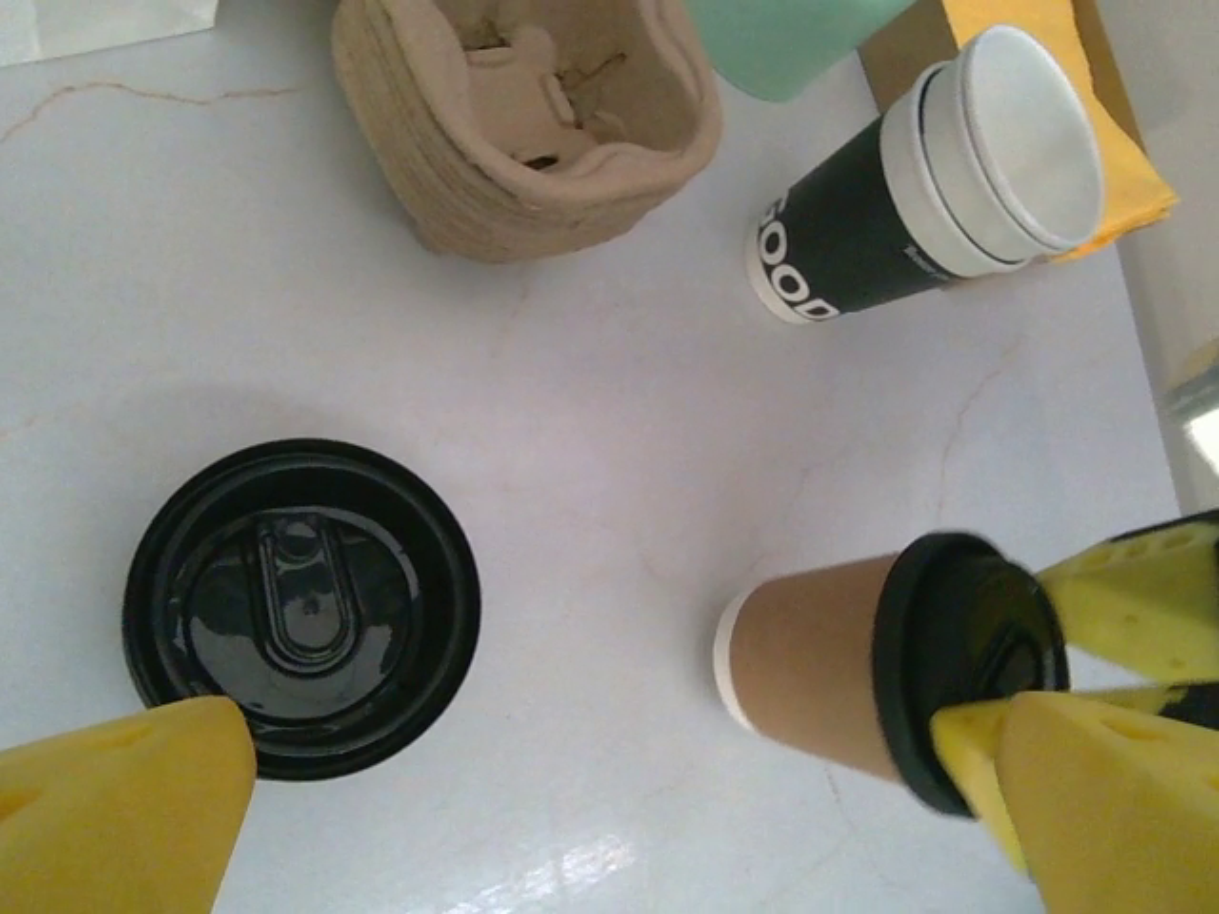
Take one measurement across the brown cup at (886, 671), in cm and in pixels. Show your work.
Physical size ≈ 8.2 cm
Edge pixels: (847, 764), (945, 533)
Size in the image = sqrt((945 - 847)^2 + (764 - 533)^2) = 251 px
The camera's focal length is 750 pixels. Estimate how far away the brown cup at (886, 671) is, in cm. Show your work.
Depth = focal length * physical size / size in the image = 750 * 8.2 / 251 = 24.5 cm
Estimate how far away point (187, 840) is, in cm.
8.2
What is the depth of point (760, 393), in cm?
36.1
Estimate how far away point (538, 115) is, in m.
0.260
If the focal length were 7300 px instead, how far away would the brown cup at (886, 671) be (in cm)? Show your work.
Depth = focal length * physical size / size in the image = 7300 * 8.2 / 251 = 238.5 cm
